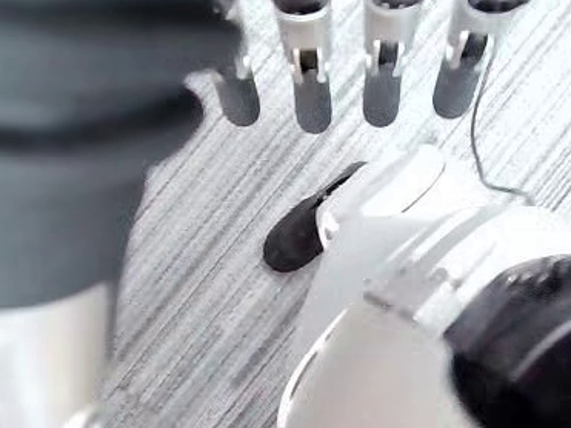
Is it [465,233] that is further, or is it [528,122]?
[528,122]

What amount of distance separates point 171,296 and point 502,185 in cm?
40.7

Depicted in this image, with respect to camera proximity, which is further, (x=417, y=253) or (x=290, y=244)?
(x=290, y=244)

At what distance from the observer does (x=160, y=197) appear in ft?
1.830

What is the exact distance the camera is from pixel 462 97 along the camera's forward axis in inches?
6.69

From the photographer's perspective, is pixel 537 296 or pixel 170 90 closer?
pixel 170 90

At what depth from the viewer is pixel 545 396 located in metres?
0.092

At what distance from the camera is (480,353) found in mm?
105

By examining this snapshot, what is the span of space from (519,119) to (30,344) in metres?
0.607

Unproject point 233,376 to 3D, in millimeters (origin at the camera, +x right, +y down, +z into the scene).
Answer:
(-62, 191, 556)

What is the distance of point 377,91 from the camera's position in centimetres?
17.9

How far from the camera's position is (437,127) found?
57.6 centimetres

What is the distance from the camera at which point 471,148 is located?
1.882 feet

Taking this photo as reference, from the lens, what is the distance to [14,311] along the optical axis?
0.062 meters

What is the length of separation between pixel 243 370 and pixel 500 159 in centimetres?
38.8

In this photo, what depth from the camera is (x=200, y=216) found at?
0.561 m

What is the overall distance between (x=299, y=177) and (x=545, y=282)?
46.5cm

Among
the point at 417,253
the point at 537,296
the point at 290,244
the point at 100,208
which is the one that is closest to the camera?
the point at 100,208

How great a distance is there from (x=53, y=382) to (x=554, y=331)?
0.300ft

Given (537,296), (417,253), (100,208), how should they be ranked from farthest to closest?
(417,253), (537,296), (100,208)

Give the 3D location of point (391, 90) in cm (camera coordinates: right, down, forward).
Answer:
(3.8, -4.4, 17.8)

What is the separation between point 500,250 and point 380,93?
0.070m

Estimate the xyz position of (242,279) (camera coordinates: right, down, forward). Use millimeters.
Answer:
(-50, 77, 560)
